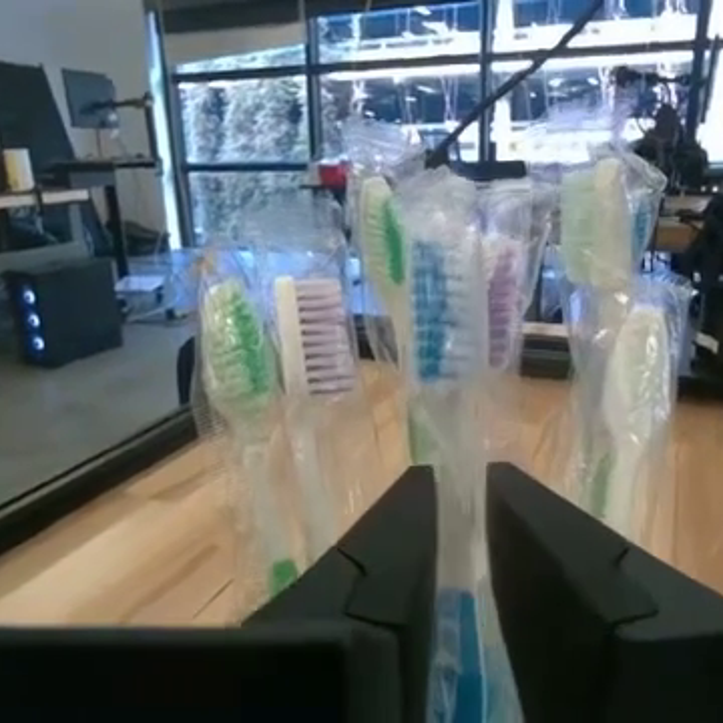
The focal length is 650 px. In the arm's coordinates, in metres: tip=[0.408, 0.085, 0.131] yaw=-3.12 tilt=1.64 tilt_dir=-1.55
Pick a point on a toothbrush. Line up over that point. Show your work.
Toothbrush: pixel (233, 342)
Going straight down, the gripper lands at: (463, 568)
Offset right in the picture ≈ -0.046 m
Offset up in the picture ≈ 0.031 m
Picture right, in the arm's axes = (cos(yaw), sin(yaw)) = (cos(-3.12), sin(-3.12)) = (-1.000, -0.022)
Picture up, in the arm's axes = (-sin(yaw), cos(yaw)) = (0.022, -1.000)
Move = offset right × picture right + offset up × picture up = -0.046 × (-1.000, -0.022) + 0.031 × (0.022, -1.000) = (0.047, -0.030) m
New position = tip + move = (0.408, 0.085) + (0.047, -0.030) = (0.455, 0.055) m
Distance to move = √(0.047² + (-0.030)²) = 0.056 m
Already lined up (within 0.02 m)? 0.056 ≥ 0.02, so no
